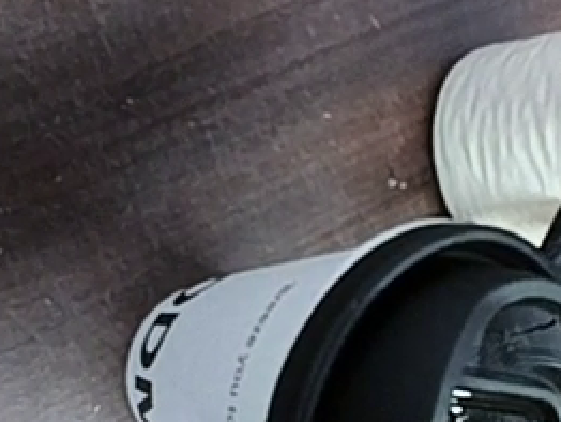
What's nearer the camera in this picture, the surface at 448,78 or the surface at 5,127? Answer: The surface at 5,127, by the look of it.
What's nearer the camera in this picture, the surface at 258,277 or the surface at 28,144? Answer: The surface at 258,277, by the look of it.
What's nearer the camera in this picture, the surface at 73,159 or the surface at 482,88? Answer: The surface at 73,159, by the look of it.
From the camera's point of view, is the surface at 482,127 more than 20 centimeters away? Answer: yes
Quick check: how far is the surface at 448,78 from the surface at 482,127? Answer: Looks like 3.8 centimeters.
